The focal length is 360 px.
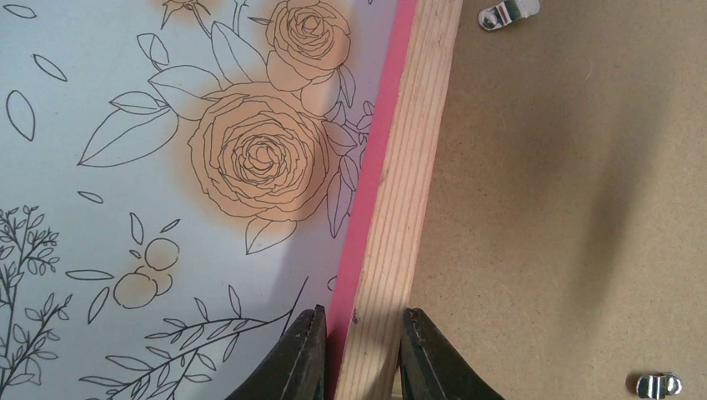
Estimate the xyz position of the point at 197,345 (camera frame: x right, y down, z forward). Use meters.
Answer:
(-0.041, 0.038, 0.092)

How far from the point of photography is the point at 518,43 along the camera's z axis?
0.126m

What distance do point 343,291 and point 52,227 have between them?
0.237 feet

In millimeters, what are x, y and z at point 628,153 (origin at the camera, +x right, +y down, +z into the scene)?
(107, -18, 140)

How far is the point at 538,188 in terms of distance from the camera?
124 mm

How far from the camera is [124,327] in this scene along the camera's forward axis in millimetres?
88

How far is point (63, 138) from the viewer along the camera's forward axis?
3.46 inches

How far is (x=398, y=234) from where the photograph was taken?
91 millimetres

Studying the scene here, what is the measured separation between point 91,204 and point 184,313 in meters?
0.036

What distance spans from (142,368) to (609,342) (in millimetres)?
148

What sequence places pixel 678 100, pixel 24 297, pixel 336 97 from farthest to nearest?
pixel 678 100 > pixel 336 97 > pixel 24 297

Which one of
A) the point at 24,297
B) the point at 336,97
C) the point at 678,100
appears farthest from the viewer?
the point at 678,100

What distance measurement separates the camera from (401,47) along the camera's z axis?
9.8cm

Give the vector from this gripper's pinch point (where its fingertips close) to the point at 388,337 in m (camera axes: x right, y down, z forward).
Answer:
(0.006, -0.002, -0.010)

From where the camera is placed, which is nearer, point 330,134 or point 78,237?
point 78,237

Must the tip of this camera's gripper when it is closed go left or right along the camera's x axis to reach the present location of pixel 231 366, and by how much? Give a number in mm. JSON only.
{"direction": "left", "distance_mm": 34}

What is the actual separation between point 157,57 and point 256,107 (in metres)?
0.029

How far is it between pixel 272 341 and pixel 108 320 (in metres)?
0.040

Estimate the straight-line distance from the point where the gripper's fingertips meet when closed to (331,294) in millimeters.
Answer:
15

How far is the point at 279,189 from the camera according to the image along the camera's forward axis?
0.340ft

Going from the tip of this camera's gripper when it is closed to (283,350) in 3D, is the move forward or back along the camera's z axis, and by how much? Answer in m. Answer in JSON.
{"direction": "back", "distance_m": 0.027}

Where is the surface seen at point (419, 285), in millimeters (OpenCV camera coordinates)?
(19, 25, 105)

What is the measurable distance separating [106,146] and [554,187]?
13.8cm

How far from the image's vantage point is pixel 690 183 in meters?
0.150

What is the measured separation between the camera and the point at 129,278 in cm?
8.9

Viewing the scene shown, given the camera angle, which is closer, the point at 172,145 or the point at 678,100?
the point at 172,145

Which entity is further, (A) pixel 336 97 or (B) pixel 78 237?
(A) pixel 336 97
